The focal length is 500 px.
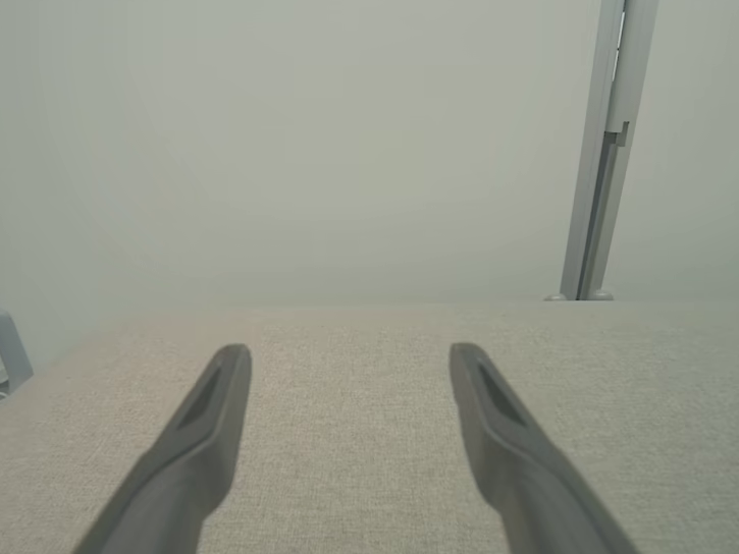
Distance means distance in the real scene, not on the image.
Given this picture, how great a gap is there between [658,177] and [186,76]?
2.276 ft

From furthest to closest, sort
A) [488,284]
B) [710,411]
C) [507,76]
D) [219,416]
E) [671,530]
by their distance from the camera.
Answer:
[488,284] → [507,76] → [710,411] → [671,530] → [219,416]

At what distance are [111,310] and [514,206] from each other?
0.681 metres

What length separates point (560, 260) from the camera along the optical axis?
0.799m

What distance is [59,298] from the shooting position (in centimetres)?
84.1

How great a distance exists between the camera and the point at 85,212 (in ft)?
2.533

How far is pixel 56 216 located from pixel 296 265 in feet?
1.253

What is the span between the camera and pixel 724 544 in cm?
22.7

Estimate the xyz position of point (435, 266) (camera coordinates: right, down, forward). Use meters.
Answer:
(0.106, -0.015, 0.803)

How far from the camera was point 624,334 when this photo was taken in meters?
0.418

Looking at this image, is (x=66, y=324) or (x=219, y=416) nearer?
(x=219, y=416)

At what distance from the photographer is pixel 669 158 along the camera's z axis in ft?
2.419

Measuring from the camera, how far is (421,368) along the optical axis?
1.242 ft

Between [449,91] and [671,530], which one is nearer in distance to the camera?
[671,530]

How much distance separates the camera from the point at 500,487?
0.251 ft

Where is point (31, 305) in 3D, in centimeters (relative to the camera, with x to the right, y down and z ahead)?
(-58.3, 4.9, 84.5)

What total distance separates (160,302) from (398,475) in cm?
67.3

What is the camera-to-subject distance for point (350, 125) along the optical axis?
713 mm

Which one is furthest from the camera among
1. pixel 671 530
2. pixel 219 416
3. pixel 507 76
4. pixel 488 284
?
pixel 488 284

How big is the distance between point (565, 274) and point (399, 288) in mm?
265

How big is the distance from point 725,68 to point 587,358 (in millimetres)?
561

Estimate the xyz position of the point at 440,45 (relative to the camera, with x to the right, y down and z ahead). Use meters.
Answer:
(0.095, -0.305, 0.670)

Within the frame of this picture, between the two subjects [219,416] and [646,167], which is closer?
[219,416]
